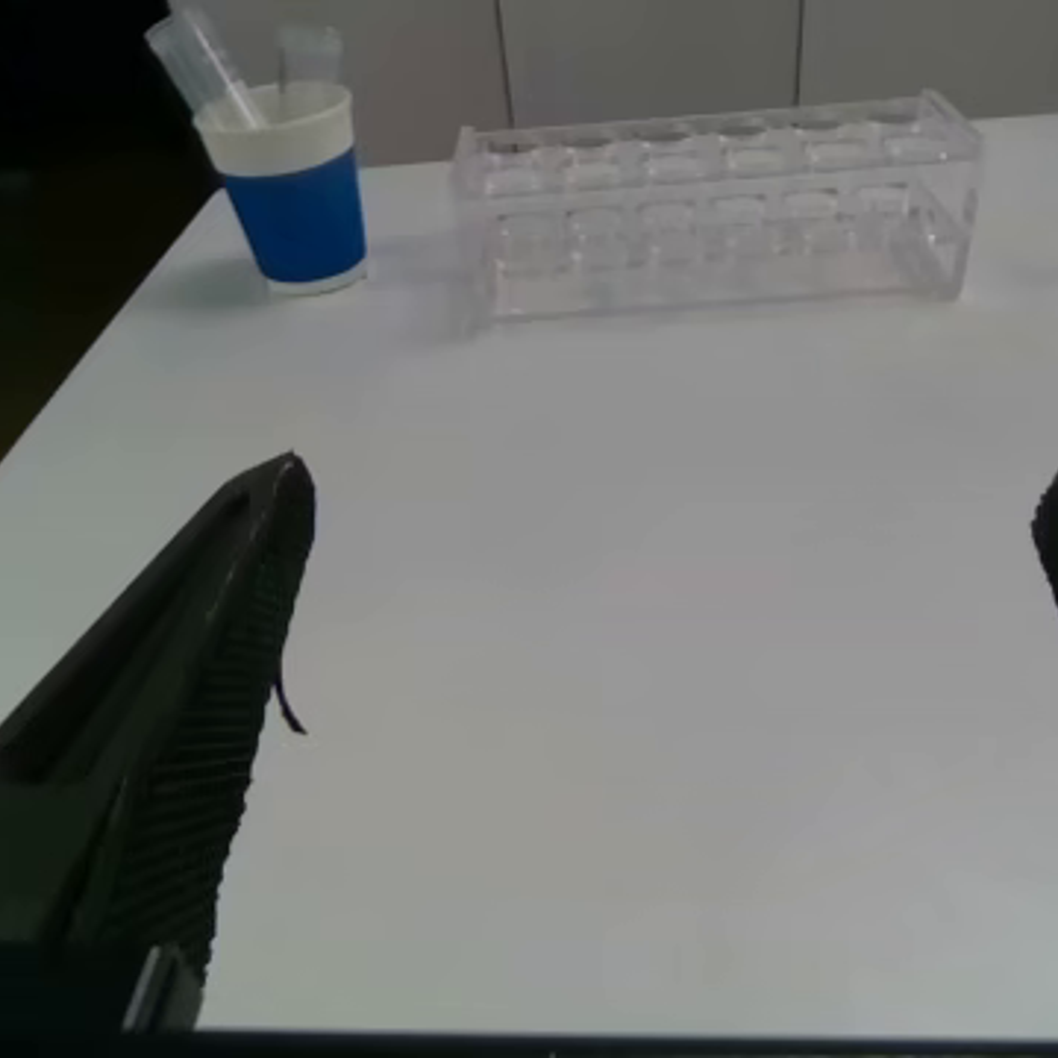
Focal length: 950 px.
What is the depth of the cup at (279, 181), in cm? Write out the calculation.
Actual size ≈ 10.8 cm
Endpoints: (270, 85), (290, 293)
Size in pixels = √((290 - 270)² + (293 - 85)²) = 209 px
Distance = focal length · actual size / size in pixels = 950 · 10.8 / 209 = 49.1 cm
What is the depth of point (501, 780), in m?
0.270
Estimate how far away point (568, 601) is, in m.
0.322
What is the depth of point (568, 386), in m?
0.423
